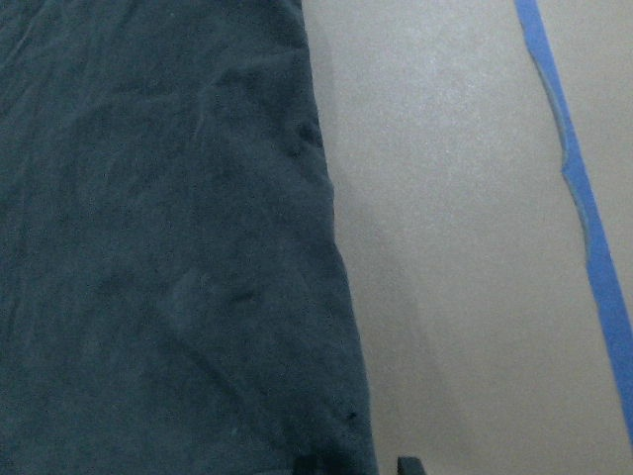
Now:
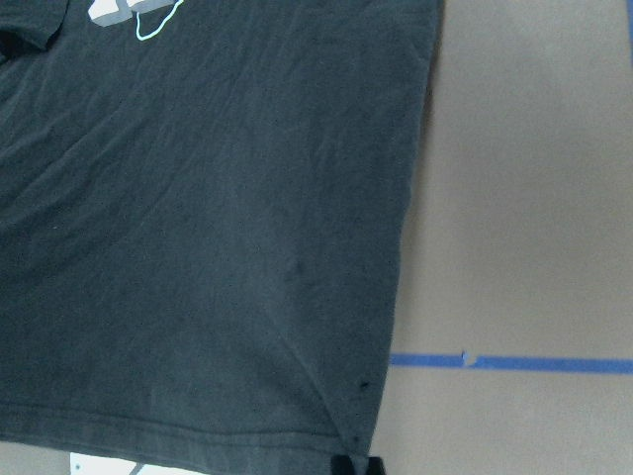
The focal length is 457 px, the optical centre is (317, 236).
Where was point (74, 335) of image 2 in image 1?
out of view
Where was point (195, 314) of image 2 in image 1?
out of view
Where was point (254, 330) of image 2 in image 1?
out of view
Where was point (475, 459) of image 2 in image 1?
out of view
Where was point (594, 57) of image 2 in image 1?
[472, 46]
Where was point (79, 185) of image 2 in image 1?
out of view
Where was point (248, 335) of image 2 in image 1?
out of view
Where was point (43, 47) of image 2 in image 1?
out of view
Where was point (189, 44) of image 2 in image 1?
out of view
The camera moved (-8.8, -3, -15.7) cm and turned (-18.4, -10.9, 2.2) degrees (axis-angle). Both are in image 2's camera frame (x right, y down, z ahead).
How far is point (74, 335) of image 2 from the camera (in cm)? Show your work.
In image 1: out of view, so can't triangulate
Depth ≈ 43.9 cm
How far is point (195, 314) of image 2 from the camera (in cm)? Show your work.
In image 1: out of view, so can't triangulate
Depth ≈ 41.1 cm
